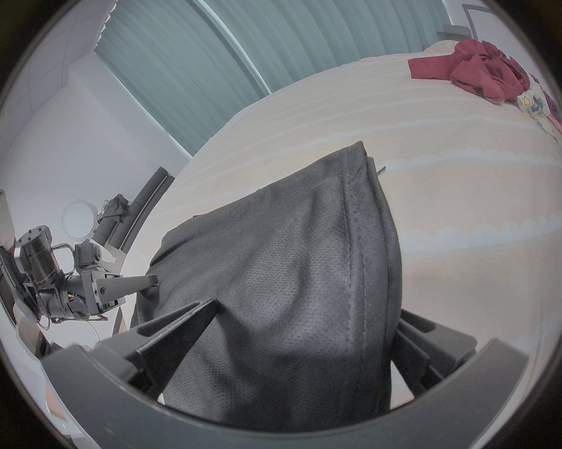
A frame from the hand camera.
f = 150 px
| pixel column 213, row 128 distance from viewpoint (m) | 1.6 |
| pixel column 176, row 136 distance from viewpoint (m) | 1.7 |
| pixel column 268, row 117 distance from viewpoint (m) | 0.4 |
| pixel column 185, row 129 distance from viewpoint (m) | 1.6 |
